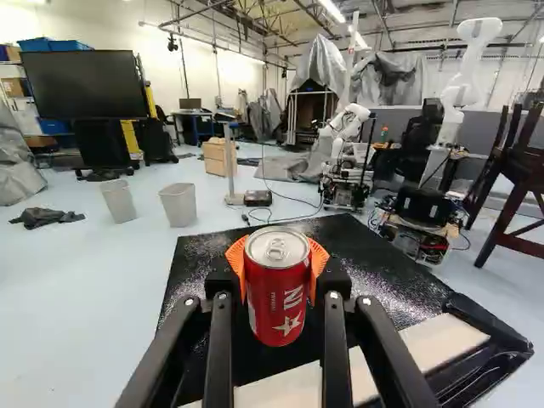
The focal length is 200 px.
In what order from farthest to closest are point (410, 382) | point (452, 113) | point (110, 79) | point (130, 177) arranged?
point (130, 177) > point (110, 79) > point (452, 113) > point (410, 382)

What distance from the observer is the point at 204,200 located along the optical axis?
2742mm

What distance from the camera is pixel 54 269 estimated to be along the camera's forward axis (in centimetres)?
147.4

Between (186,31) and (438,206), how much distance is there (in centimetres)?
765.7

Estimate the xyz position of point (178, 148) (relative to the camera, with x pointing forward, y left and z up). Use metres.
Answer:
(6.142, 3.050, 1.940)

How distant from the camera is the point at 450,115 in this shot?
52.82 inches

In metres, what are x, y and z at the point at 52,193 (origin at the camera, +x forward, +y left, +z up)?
(2.819, 3.248, 0.271)

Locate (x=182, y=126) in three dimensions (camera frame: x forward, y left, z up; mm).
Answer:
(6770, 3251, 2880)

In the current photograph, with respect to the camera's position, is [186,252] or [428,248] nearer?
[186,252]

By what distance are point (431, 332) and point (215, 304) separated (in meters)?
0.31

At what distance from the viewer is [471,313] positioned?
11.27 inches

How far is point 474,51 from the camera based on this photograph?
49.71 inches

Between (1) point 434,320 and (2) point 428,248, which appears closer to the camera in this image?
(1) point 434,320

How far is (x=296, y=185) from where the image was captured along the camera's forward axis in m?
3.27

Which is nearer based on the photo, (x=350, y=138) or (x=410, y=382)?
(x=410, y=382)

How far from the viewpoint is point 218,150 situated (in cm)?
343.4

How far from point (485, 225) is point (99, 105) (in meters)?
5.27

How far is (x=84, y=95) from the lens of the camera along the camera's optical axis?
2843 millimetres

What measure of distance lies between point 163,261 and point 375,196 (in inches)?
105.98

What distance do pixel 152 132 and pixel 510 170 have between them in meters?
5.27

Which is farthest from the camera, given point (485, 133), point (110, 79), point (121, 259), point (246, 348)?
point (110, 79)

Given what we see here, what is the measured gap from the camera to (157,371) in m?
0.09

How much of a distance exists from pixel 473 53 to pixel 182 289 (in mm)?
2069
